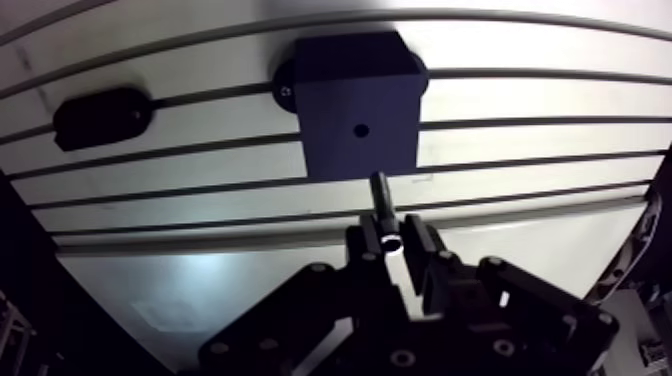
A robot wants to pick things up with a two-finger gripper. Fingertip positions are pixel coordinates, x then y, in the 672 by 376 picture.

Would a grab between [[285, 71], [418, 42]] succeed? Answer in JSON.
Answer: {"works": true}

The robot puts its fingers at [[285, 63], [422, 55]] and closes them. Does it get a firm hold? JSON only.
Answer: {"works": true}

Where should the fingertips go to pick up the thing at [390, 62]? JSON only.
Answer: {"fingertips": [[286, 82], [421, 55]]}

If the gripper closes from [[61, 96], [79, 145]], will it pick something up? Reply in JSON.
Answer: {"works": true}

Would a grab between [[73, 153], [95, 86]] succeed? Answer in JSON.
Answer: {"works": false, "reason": "slips"}

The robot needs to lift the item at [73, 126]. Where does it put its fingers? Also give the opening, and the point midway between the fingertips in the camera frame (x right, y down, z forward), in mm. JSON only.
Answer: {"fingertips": [[84, 80], [117, 153]], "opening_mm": 79, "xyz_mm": [-190, -63, 288]}

